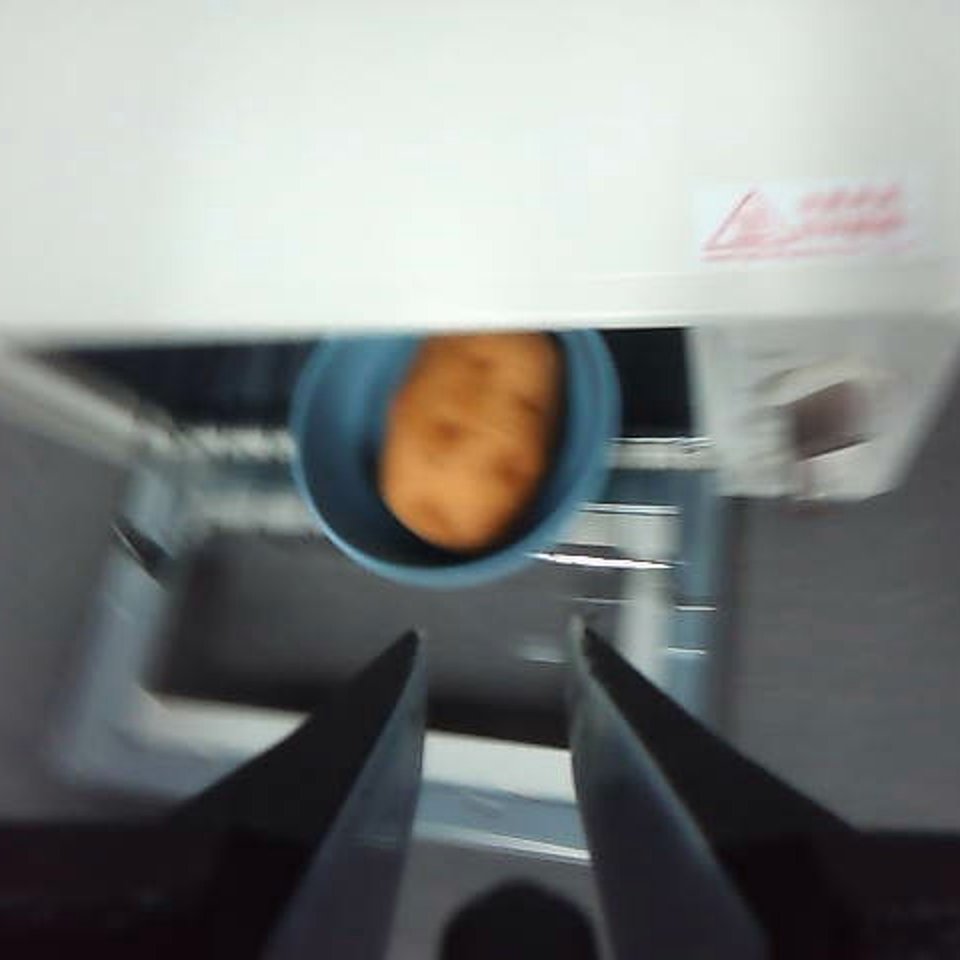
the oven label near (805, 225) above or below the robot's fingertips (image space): above
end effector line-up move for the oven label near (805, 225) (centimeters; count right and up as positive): [+7.8, +4.8]
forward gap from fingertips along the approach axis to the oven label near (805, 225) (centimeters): 12.9
